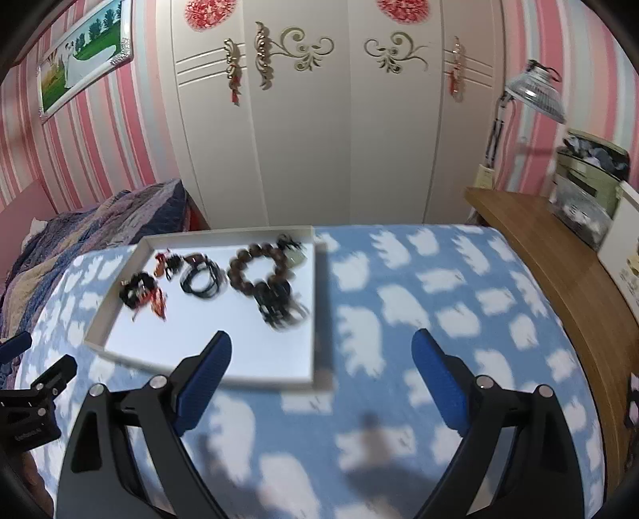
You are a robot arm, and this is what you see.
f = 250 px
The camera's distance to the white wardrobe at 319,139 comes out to nine hundred forty-two millimetres.
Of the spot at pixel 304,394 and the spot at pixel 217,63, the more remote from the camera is the spot at pixel 217,63.
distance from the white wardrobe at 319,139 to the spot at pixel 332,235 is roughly seven hundred nine millimetres
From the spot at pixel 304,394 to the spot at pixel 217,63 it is one thousand eighty millimetres.
